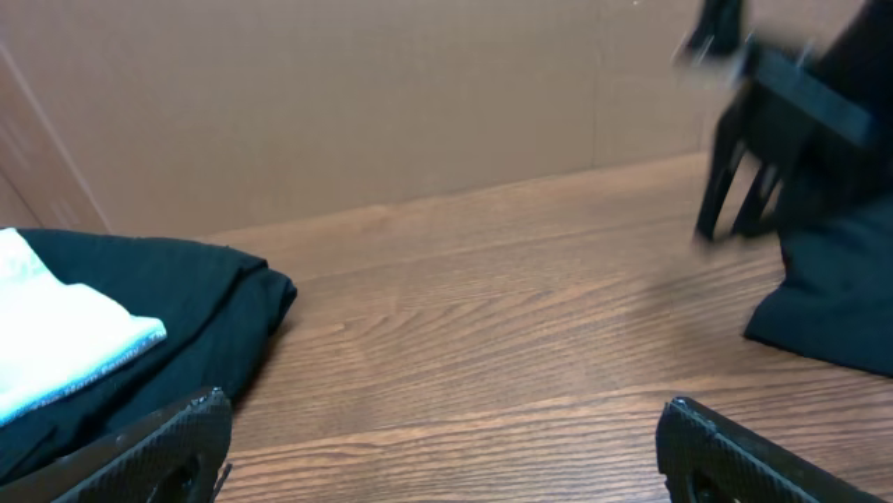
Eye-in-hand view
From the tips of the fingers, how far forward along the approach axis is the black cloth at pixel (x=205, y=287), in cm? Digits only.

22.9

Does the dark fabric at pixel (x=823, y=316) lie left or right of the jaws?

right

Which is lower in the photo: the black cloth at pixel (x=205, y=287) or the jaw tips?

The jaw tips.

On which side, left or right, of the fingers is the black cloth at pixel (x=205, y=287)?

left

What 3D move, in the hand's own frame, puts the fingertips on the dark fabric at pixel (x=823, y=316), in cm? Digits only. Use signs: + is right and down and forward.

(26.4, 10.6, 19.2)

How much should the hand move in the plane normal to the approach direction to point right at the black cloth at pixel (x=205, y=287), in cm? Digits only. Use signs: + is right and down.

(-18.6, 10.4)

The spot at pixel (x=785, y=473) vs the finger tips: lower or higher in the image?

Lower.

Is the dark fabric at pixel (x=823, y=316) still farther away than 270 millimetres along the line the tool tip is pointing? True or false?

False.

